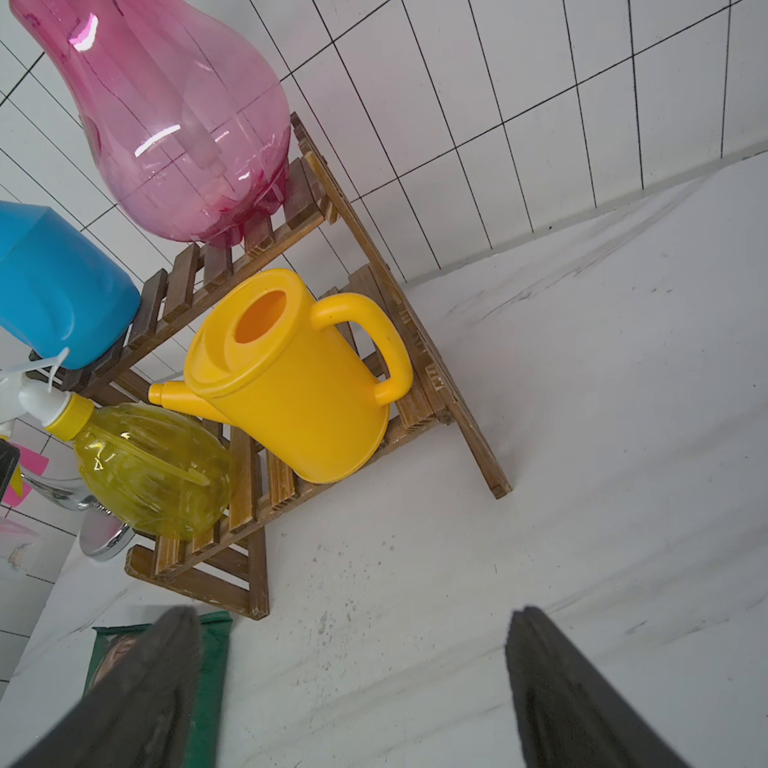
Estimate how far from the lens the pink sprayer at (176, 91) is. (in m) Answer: Looks like 0.253 m.
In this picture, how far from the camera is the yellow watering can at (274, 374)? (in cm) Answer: That's 24.5 cm.
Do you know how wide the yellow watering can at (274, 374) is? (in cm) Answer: Just about 9.5 cm.
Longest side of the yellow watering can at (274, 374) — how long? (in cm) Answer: I make the yellow watering can at (274, 374) about 13.8 cm.
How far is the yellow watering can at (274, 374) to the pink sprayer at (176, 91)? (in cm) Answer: Close to 16.7 cm.
